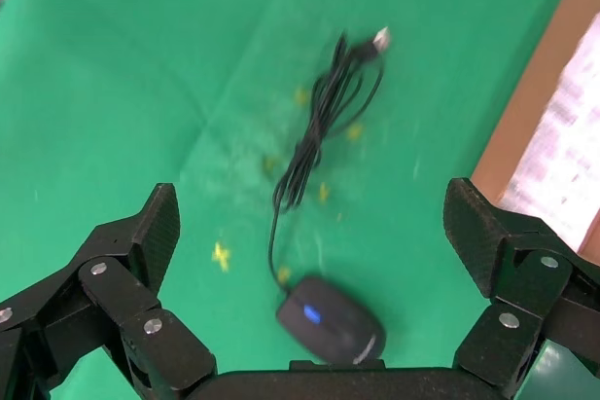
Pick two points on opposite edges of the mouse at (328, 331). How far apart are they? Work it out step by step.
Physical size ≈ 5.7 cm
Endpoints: (312, 354), (352, 298)
Size in the image = √((352 - 312)² + (354 - 298)²) = 69 px
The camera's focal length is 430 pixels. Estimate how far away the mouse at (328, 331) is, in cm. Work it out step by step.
Depth = focal length · physical size / size in the image = 430 · 5.7 / 69 = 35.5 cm
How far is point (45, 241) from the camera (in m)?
0.308
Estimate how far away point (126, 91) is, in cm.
30.4
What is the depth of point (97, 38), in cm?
29.2
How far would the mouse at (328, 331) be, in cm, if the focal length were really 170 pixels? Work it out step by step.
Depth = focal length · physical size / size in the image = 170 · 5.7 / 69 = 14.0 cm
